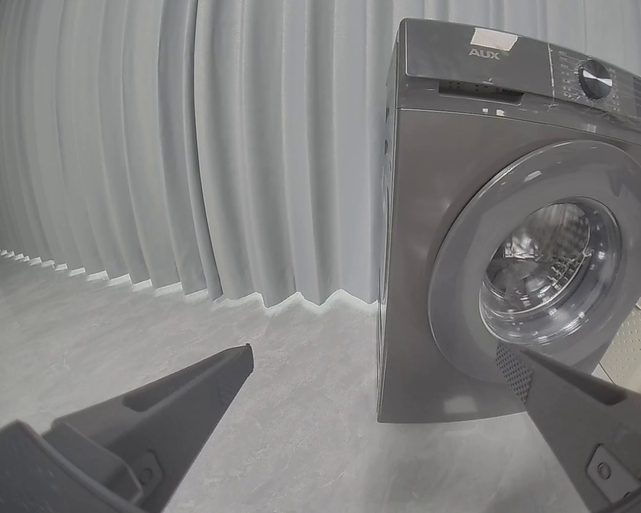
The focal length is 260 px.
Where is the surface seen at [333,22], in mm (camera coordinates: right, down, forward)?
(11, -745, 635)

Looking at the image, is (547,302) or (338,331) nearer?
(547,302)

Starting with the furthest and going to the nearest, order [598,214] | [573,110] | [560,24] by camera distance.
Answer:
[560,24] > [598,214] > [573,110]

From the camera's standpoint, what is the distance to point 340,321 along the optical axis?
100.1cm

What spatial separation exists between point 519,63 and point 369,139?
0.570m

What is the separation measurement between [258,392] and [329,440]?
0.254 metres

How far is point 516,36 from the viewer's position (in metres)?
0.202

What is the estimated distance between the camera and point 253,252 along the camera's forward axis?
3.363 ft

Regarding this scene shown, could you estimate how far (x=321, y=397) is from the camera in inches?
28.14

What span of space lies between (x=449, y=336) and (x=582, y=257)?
1.175 ft

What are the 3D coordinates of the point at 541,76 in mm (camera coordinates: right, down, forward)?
(286, -233, 210)

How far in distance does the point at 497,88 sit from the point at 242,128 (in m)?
0.781

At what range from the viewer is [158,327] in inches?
38.96

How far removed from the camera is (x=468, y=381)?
48.7cm

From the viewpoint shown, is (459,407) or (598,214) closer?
(598,214)

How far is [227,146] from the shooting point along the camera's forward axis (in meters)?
0.874

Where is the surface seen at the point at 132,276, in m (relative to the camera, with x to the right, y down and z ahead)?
(-0.963, 0.125, 1.216)

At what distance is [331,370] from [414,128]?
0.736 m

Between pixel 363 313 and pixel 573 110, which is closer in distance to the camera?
pixel 573 110

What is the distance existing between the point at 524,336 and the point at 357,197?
0.651 meters

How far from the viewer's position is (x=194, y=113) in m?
0.794

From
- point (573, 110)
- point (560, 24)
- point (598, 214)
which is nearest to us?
point (573, 110)

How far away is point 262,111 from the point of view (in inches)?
30.97
